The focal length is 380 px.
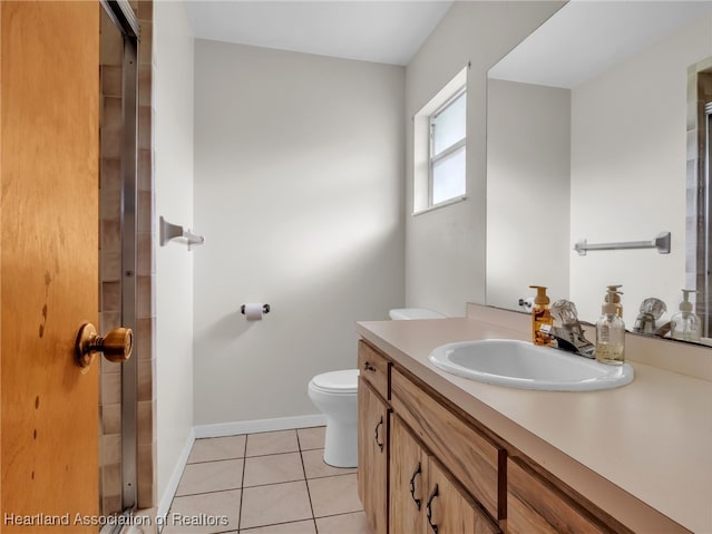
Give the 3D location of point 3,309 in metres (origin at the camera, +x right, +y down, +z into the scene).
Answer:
(-0.39, 0.05, 0.42)

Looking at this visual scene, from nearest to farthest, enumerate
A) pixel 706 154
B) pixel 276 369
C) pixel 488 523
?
pixel 488 523 < pixel 706 154 < pixel 276 369

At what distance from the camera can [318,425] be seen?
8.45 ft

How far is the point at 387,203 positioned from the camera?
2707 millimetres

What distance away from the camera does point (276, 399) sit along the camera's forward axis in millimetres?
2528

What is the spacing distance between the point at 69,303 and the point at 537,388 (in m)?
0.83

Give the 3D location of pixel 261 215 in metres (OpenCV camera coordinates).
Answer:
(-0.62, -0.33, 2.49)

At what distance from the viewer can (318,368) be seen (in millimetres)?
2590

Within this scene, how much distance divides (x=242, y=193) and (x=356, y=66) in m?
1.18

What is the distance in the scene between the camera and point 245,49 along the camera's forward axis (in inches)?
96.6

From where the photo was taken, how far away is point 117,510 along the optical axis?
1.44 metres

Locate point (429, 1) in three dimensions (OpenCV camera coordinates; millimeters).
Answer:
(394, -1421, 2043)

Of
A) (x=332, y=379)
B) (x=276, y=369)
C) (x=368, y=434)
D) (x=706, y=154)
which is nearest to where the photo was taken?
(x=706, y=154)

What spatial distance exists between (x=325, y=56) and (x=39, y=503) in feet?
8.92

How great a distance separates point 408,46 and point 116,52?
1.73 metres

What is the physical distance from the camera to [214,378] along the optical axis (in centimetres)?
242

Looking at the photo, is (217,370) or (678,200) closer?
(678,200)

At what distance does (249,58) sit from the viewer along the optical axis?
2.47m

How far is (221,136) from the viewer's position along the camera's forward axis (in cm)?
242

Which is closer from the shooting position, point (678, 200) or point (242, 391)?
point (678, 200)

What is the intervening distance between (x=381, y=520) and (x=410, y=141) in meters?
2.22

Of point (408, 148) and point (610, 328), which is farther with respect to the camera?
point (408, 148)

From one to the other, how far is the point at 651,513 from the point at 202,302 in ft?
7.76
